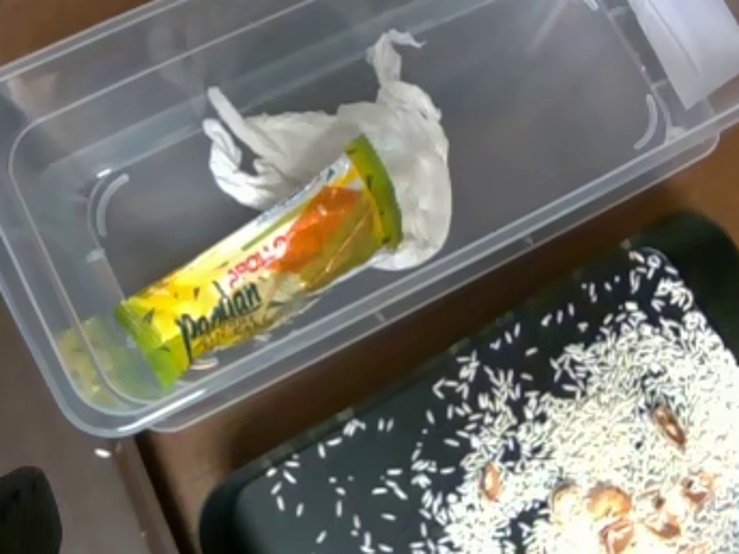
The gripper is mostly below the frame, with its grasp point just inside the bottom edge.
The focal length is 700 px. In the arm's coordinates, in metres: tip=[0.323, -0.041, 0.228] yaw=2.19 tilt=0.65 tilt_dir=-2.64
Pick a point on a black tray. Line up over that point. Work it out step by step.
Black tray: pixel (256, 550)
Going straight down, the gripper lands at: (341, 454)
Error right in the picture ≈ -0.037 m
Error up in the picture ≈ -0.044 m
Picture right, in the arm's axes = (cos(yaw), sin(yaw)) = (cos(2.19), sin(2.19)) = (-0.580, 0.814)
Picture up, in the arm's axes = (-sin(yaw), cos(yaw)) = (-0.814, -0.580)
Move = error right * picture right + error up * picture up = -0.037 * (-0.580, 0.814) + (-0.044) * (-0.814, -0.580) = (0.057, -0.005) m
New position = tip + move = (0.323, -0.041) + (0.057, -0.005) = (0.380, -0.046) m
Distance to move = sqrt(0.057^2 + (-0.005)^2) = 0.057 m
Already lined up (within 0.02 m)? 0.057 >= 0.02, so no
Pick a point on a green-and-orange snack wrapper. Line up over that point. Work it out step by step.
Green-and-orange snack wrapper: pixel (314, 239)
Going straight down, the gripper lands at: (341, 454)
Error right in the picture ≈ -0.015 m
Error up in the picture ≈ 0.091 m
Picture right, in the arm's axes = (cos(yaw), sin(yaw)) = (cos(2.19), sin(2.19)) = (-0.580, 0.814)
Picture up, in the arm's axes = (-sin(yaw), cos(yaw)) = (-0.814, -0.580)
Move = error right * picture right + error up * picture up = -0.015 * (-0.580, 0.814) + 0.091 * (-0.814, -0.580) = (-0.065, -0.065) m
New position = tip + move = (0.323, -0.041) + (-0.065, -0.065) = (0.258, -0.106) m
Distance to move = sqrt((-0.065)^2 + (-0.065)^2) = 0.092 m
Already lined up (within 0.02 m)? 0.092 >= 0.02, so no
